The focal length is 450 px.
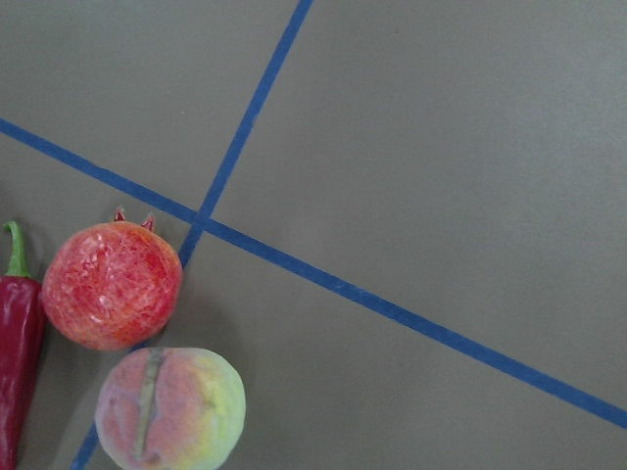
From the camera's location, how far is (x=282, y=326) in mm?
306

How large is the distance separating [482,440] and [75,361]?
0.28 metres

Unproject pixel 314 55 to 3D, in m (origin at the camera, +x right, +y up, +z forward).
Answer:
(0.001, 0.133, 0.338)

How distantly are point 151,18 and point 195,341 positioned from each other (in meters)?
0.26

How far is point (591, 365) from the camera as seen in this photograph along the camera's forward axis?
0.28 m

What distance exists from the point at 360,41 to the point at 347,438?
278 mm

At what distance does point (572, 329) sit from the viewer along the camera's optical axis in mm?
282

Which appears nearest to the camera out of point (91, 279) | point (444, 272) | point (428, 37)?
point (91, 279)

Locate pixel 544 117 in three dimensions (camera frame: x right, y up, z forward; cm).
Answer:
(15.7, 7.9, 30.7)

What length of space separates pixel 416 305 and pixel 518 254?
0.07m

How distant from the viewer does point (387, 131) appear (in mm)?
320

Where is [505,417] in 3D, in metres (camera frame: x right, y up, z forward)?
(0.118, -0.114, 0.279)

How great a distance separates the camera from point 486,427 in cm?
27.9

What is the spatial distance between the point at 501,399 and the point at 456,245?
100 millimetres

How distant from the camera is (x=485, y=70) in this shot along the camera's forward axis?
0.32m

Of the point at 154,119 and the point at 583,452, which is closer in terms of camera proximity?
the point at 583,452

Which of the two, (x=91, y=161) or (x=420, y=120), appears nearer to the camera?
(x=420, y=120)

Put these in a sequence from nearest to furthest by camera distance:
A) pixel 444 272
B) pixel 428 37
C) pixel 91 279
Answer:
pixel 91 279, pixel 444 272, pixel 428 37

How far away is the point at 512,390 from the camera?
28.1cm

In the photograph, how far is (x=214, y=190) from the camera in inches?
12.98

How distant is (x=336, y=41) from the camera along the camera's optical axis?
13.28 inches

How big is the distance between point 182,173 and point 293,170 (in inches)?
3.28

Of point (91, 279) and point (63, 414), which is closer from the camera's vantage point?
point (91, 279)
